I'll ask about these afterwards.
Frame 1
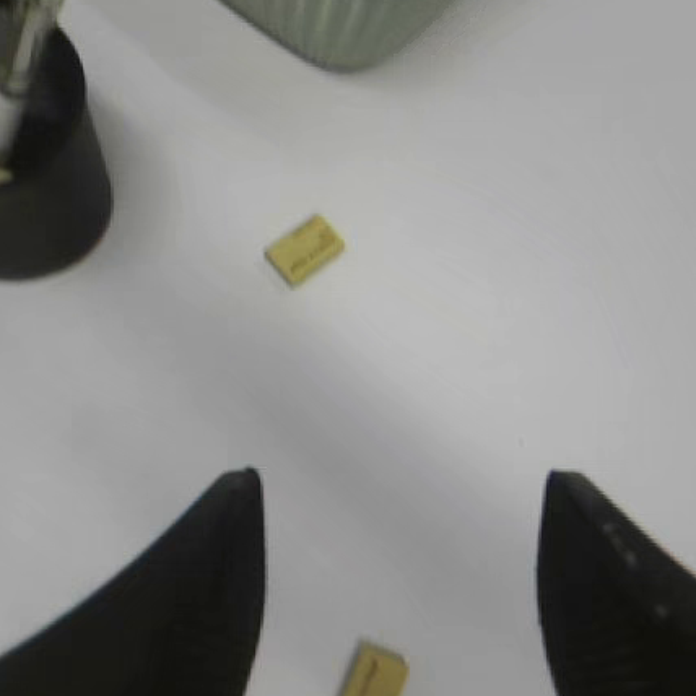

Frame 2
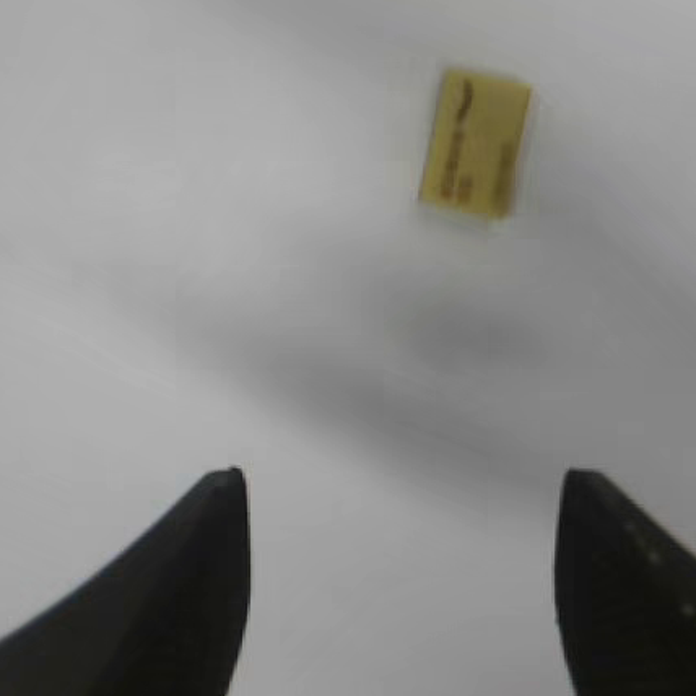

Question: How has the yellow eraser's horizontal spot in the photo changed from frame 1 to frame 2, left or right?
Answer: right

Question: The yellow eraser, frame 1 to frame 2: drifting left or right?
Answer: right

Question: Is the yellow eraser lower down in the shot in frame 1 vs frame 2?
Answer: yes

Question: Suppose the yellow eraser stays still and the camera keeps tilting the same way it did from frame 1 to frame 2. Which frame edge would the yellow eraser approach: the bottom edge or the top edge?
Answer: the top edge

